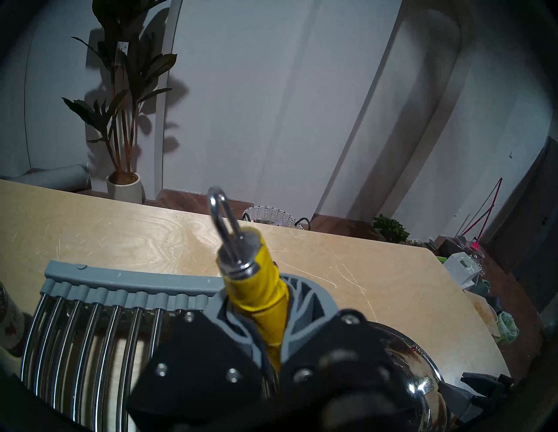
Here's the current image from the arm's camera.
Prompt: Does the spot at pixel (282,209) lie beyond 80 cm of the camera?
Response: Yes

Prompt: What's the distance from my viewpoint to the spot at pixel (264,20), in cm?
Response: 115.4 cm

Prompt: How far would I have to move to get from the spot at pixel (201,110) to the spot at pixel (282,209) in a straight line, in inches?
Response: 38.3 in

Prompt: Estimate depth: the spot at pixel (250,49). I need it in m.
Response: 1.251 m

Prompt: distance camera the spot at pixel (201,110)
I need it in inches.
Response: 56.5 in

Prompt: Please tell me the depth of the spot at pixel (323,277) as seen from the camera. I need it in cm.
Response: 35.2 cm

